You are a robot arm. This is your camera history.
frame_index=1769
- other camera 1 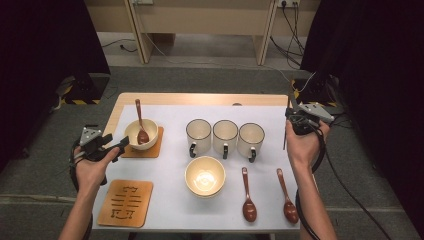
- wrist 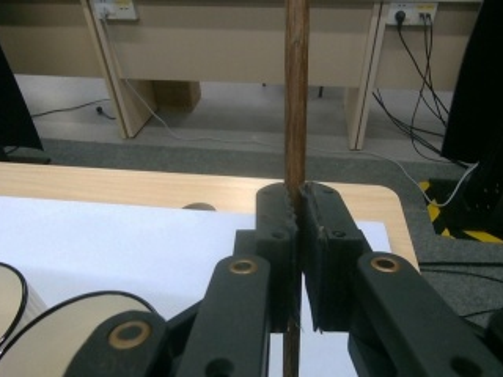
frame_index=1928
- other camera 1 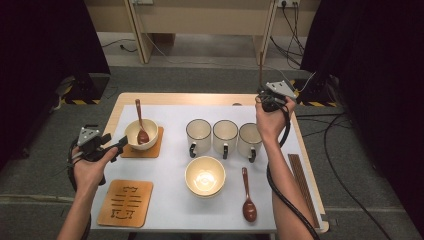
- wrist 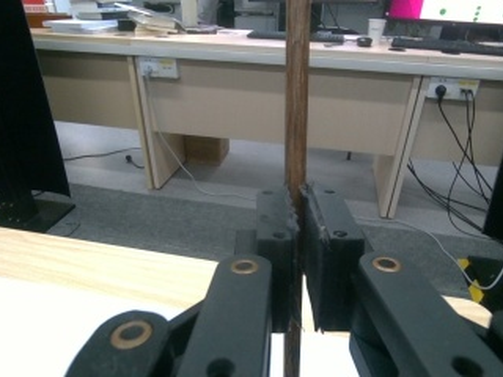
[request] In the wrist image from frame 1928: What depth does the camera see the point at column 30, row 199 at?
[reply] 5.1 feet
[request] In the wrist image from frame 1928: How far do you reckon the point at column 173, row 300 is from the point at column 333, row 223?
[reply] 1.1 feet
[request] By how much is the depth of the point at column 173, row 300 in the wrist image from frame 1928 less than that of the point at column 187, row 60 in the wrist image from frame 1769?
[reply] 3.9 feet
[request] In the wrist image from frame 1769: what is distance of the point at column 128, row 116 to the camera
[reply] 6.0 feet
